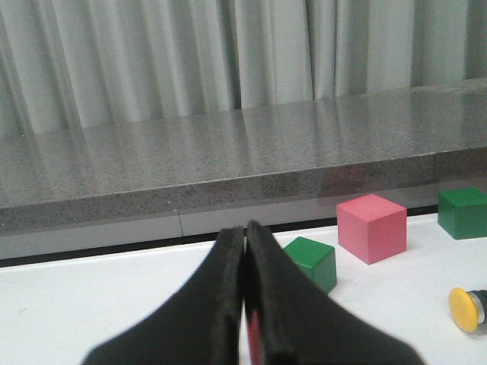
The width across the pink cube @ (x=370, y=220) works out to 3 inches.
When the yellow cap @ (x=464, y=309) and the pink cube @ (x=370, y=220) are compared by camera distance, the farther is the pink cube.
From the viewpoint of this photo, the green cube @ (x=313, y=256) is 16 inches away.
